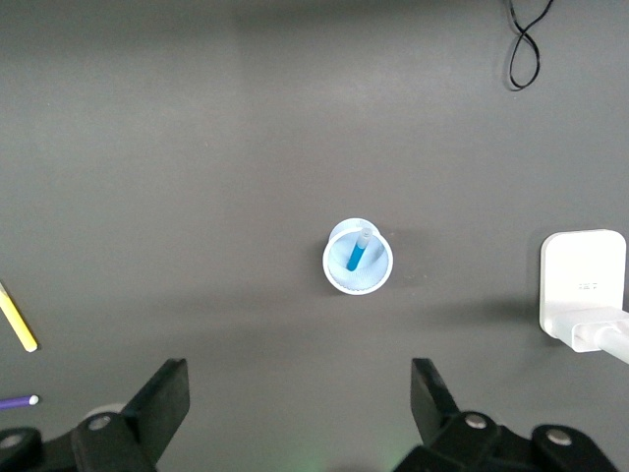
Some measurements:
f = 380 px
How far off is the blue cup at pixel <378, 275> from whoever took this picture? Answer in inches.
20.4 in
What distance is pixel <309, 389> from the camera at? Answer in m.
0.638 m
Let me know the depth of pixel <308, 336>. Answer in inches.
24.4 in
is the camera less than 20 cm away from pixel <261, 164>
no
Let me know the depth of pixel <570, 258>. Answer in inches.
22.6 in
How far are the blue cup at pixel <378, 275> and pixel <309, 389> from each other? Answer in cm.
25.6 cm
